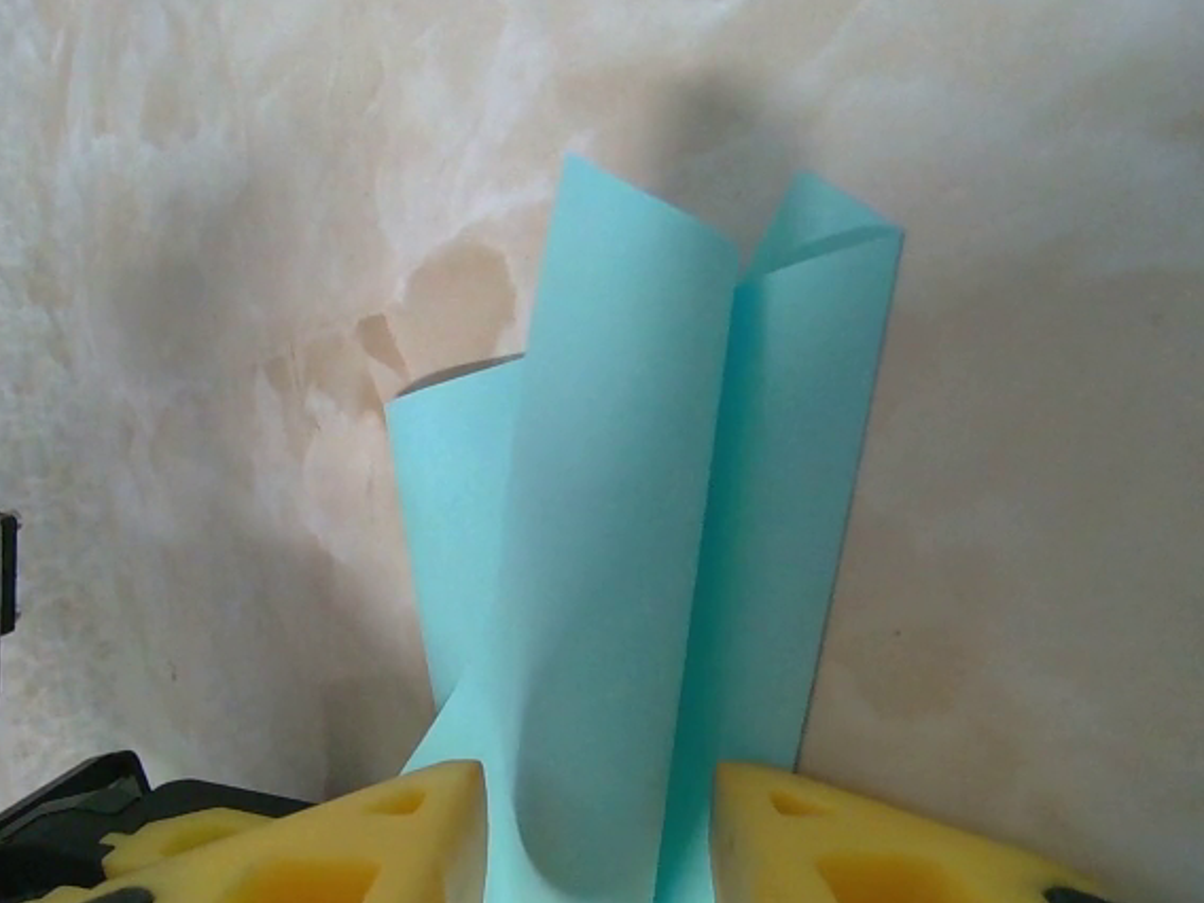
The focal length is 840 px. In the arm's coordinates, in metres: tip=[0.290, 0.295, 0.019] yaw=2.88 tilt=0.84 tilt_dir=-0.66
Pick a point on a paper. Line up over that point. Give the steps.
Paper: at (567, 533)
Spot straight below the gripper: (603, 803)
Error right in the picture: about -0.005 m
Error up in the picture: about 0.031 m
Picture right, in the arm's axes = (cos(yaw), sin(yaw)) = (cos(2.88), sin(2.88)) = (-0.966, 0.259)
Picture up, in the arm's axes = (-sin(yaw), cos(yaw)) = (-0.259, -0.966)
Move = error right * picture right + error up * picture up = -0.005 * (-0.966, 0.259) + 0.031 * (-0.259, -0.966) = (-0.003, -0.031) m
Target = tip + move = (0.290, 0.295) + (-0.003, -0.031) = (0.287, 0.264) m
Distance to move = sqrt((-0.003)^2 + (-0.031)^2) = 0.031 m
Lined up to begin with (within 0.02 m)? 0.031 >= 0.02, so no
